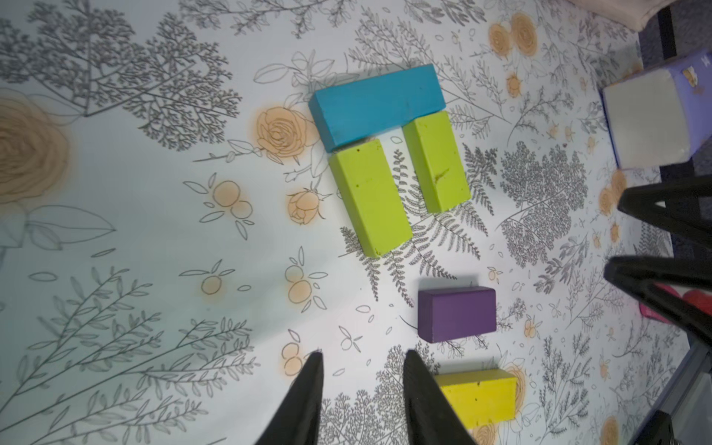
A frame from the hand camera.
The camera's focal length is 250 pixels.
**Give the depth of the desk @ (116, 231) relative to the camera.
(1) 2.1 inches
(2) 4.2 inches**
(2)

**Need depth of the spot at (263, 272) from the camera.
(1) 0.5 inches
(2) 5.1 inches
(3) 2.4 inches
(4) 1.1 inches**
(2)

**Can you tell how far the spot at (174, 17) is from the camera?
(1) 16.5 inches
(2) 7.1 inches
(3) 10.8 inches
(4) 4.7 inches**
(4)

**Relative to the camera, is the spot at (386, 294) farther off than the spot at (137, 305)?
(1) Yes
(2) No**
(1)

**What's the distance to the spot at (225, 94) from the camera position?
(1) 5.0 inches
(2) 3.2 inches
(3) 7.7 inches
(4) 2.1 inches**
(1)

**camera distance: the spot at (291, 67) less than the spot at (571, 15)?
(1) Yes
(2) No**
(1)

